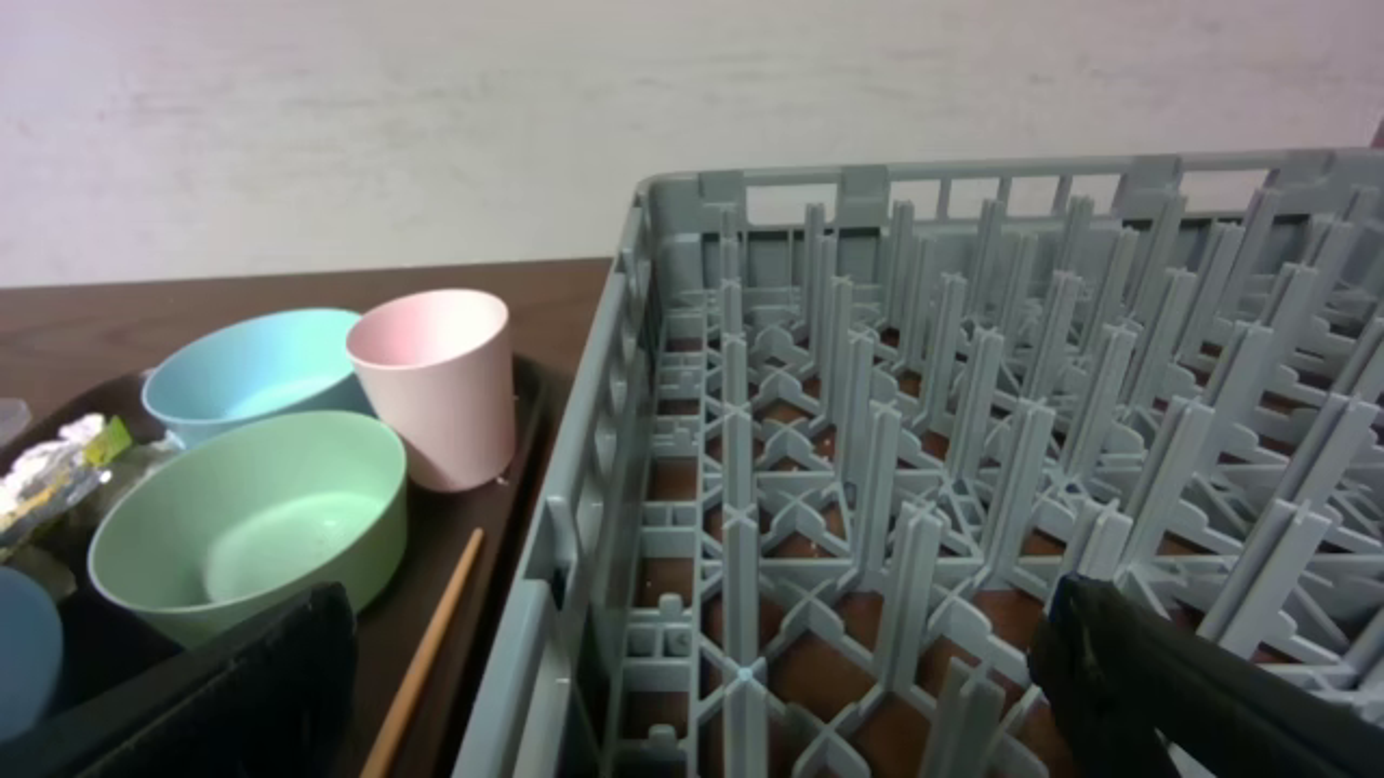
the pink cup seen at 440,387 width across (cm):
6.7
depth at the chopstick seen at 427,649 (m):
0.273
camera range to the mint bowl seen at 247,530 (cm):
33.0
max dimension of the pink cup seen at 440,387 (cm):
10.0
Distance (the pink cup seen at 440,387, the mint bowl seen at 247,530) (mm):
122
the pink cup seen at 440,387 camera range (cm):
30.9
